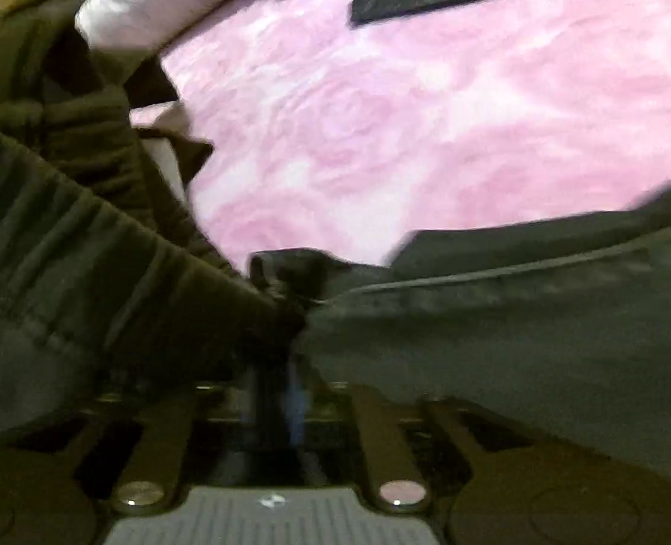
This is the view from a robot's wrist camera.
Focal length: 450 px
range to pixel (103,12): 49.3 centimeters
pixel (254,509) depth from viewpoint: 6.1 centimeters
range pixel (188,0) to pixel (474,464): 63.3 centimeters
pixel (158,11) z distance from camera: 50.8 centimeters
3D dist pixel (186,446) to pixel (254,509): 2.2 centimeters
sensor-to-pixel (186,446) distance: 7.5 centimeters
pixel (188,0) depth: 50.6 centimeters
